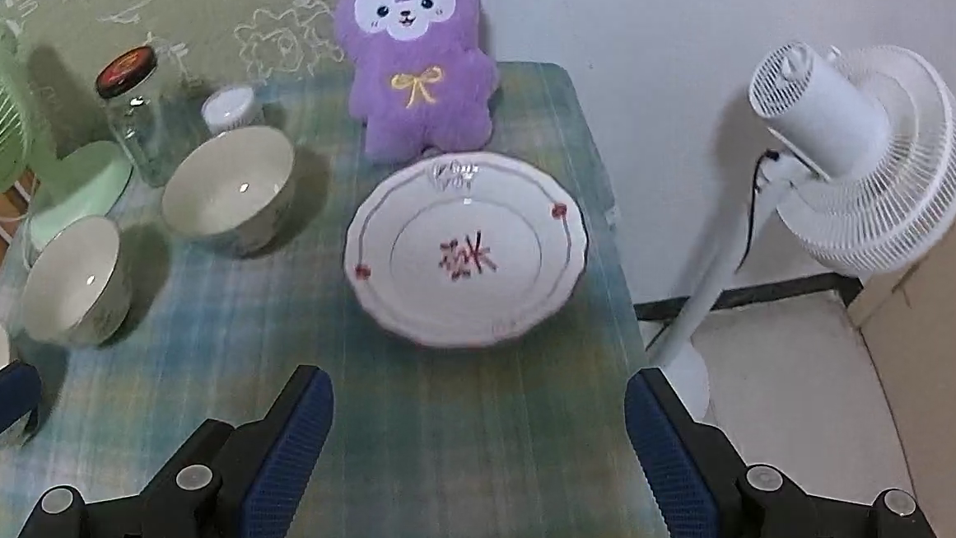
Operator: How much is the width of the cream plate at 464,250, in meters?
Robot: approx. 0.175 metres
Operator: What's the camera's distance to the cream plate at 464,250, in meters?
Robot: approx. 0.396 metres
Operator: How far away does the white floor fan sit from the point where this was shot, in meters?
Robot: approx. 0.427 metres
